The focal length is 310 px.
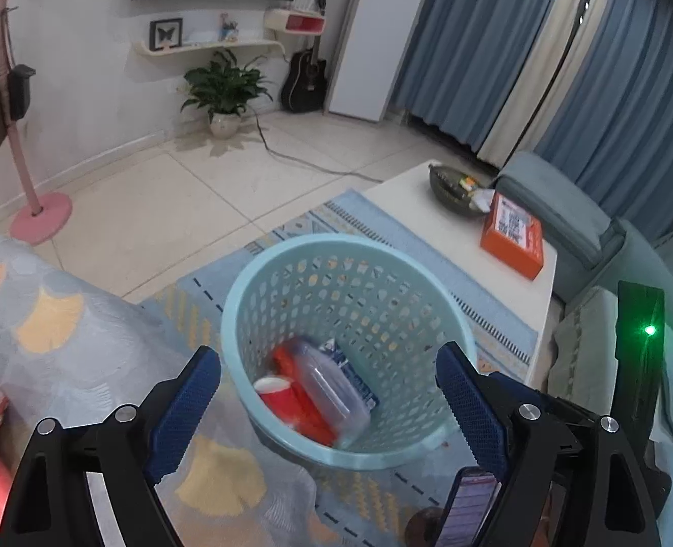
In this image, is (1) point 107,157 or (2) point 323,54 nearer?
(1) point 107,157

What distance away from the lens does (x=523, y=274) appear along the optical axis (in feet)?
2.843

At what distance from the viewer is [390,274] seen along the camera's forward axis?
0.393 m

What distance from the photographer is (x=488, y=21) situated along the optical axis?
155.3cm

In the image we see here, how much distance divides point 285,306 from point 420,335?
0.179 meters

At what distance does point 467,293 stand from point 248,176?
1198 millimetres

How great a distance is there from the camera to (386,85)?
81.47 inches

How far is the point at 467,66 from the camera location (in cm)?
189.6

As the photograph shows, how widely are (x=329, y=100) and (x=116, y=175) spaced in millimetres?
1657

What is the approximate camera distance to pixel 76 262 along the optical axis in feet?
2.955

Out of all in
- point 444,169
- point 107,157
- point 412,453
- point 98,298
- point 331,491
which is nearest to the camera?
point 98,298

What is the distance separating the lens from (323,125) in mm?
2116

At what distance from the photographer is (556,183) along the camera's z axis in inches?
60.71

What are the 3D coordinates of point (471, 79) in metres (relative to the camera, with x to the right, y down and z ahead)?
(1.048, -1.477, 1.903)

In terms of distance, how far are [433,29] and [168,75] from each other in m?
1.973

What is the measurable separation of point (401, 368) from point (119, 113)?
5.603 feet

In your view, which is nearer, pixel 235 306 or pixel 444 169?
pixel 235 306

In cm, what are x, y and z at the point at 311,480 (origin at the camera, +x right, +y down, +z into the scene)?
(-1.4, 12.6, 16.1)

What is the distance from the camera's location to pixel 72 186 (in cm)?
111.8

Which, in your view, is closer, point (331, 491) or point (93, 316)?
point (93, 316)

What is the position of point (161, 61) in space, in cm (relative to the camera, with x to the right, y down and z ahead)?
(-90.0, -109.1, 115.7)

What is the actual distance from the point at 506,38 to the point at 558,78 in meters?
0.478

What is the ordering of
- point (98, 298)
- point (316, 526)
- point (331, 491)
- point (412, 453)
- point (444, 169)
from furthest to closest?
point (444, 169)
point (331, 491)
point (412, 453)
point (98, 298)
point (316, 526)
